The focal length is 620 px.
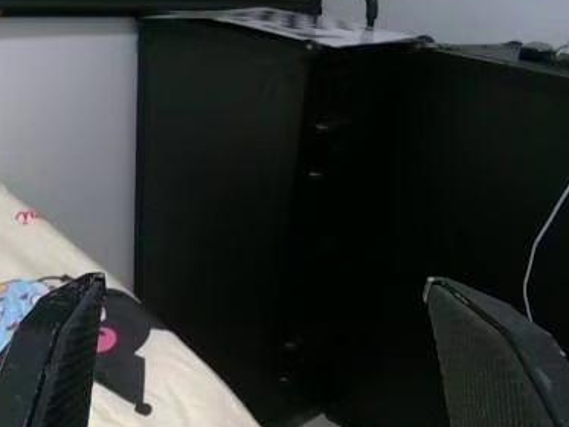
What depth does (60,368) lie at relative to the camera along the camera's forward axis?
8.0 cm

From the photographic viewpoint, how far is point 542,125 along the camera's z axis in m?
0.923

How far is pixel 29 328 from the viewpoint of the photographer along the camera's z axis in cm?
8.7

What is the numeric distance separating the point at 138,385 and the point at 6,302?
0.719 ft

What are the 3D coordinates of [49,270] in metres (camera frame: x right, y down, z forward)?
(-0.317, 0.078, 0.809)

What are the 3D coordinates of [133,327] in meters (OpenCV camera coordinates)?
(-0.181, 0.137, 0.730)

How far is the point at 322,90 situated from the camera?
955 millimetres

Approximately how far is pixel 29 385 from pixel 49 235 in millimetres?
866

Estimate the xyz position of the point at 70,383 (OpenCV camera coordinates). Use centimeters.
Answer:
(-3.0, 2.4, 8.5)

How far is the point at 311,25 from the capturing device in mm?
1136

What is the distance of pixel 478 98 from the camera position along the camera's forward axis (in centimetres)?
97.4

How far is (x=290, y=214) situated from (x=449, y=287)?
928 mm

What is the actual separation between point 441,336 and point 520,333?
22 millimetres

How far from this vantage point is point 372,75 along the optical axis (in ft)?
3.331

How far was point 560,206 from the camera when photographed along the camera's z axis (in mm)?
927

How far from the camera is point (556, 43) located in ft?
3.989
